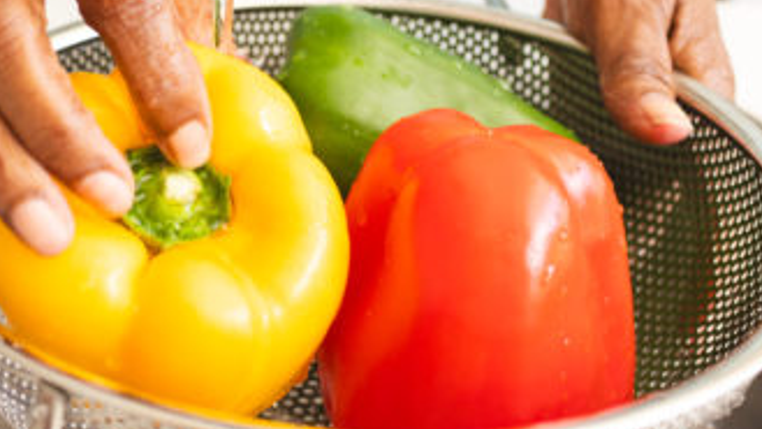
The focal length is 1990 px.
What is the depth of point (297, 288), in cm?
50.2
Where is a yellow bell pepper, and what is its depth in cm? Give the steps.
Location: (188, 256)
Edges: (40, 353), (323, 168)
Span in pixels = √((323 − 40)² + (353 − 168)²) = 338 px
Real span ≈ 8.6 cm
Depth = focal length × real span / span in pixels = 1990 × 8.6 / 338 = 50.6 cm
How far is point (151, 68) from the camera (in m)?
0.512
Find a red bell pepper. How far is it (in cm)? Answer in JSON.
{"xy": [478, 284], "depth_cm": 51.0}
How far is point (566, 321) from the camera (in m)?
0.514
